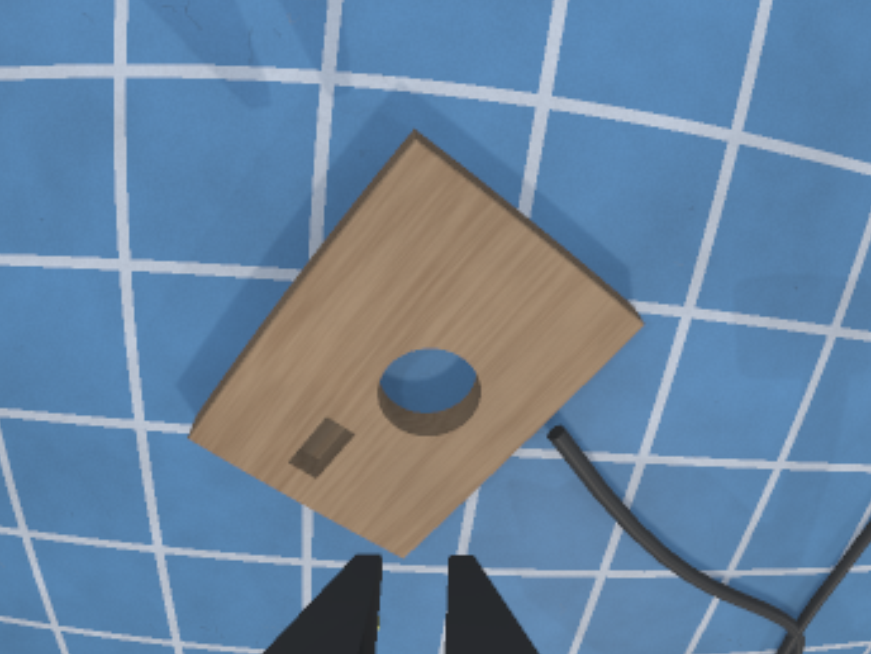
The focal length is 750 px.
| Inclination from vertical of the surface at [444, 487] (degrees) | 90° |
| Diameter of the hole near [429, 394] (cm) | 2.8 centimetres |
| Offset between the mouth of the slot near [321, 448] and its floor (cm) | 0.9 centimetres |
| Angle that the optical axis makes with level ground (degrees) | 63° |
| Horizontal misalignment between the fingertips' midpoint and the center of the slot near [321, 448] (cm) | 3.1 centimetres |
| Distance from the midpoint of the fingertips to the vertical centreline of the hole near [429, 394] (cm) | 0.5 centimetres |
